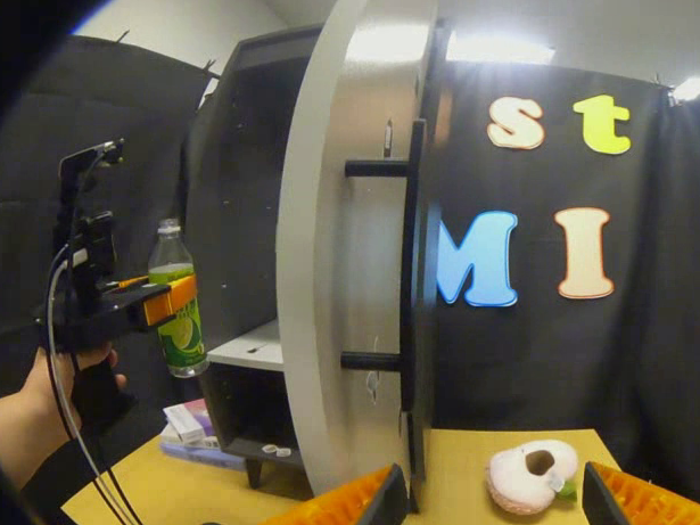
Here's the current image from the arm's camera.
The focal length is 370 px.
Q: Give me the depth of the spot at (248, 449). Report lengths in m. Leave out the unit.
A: 0.524
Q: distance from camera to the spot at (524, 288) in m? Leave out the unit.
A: 0.835
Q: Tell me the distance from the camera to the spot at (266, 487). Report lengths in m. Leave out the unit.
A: 0.558
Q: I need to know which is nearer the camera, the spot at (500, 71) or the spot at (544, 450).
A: spot at (544, 450)
